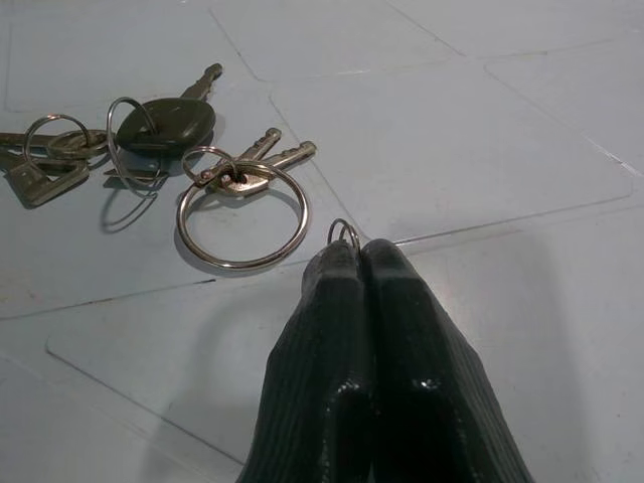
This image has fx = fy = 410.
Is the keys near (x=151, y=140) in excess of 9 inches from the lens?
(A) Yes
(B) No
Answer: B
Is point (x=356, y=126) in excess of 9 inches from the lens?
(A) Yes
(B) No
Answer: B
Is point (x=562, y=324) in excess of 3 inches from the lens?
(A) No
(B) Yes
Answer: B
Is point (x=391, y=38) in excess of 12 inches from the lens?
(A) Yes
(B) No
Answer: B
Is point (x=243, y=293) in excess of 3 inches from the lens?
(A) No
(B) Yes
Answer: B
